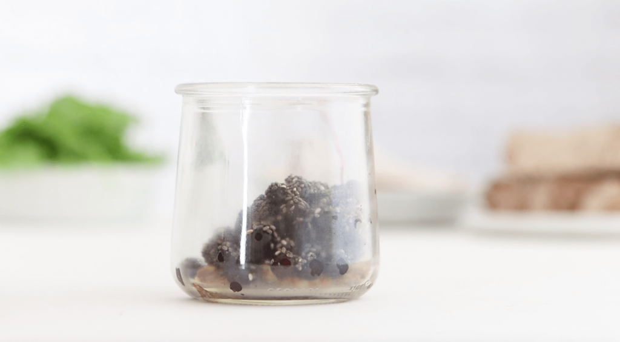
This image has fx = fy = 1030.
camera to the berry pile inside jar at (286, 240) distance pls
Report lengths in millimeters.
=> 361
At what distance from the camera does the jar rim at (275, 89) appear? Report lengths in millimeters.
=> 374
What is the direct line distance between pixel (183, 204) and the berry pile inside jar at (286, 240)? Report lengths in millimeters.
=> 48
